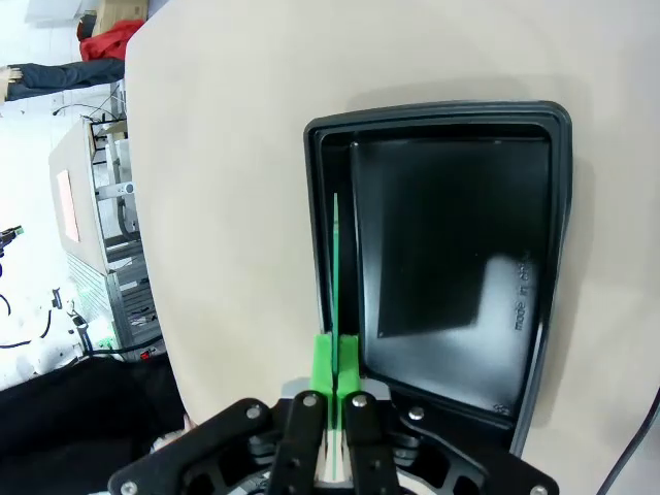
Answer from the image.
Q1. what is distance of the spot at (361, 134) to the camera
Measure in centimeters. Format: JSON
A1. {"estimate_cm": 19.3}

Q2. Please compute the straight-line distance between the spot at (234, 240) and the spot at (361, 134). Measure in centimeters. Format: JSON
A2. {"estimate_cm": 17.4}

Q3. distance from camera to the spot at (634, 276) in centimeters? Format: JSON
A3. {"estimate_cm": 13.1}

